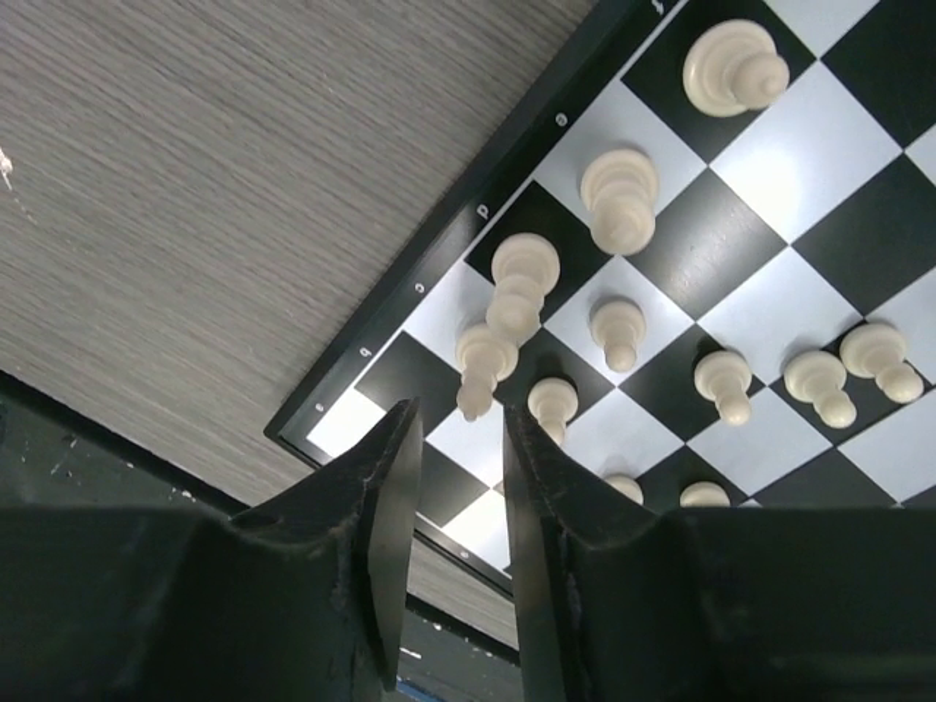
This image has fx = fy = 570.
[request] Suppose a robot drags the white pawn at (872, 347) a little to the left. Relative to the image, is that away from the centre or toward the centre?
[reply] Toward the centre.
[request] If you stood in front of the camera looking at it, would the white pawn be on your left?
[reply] Yes.
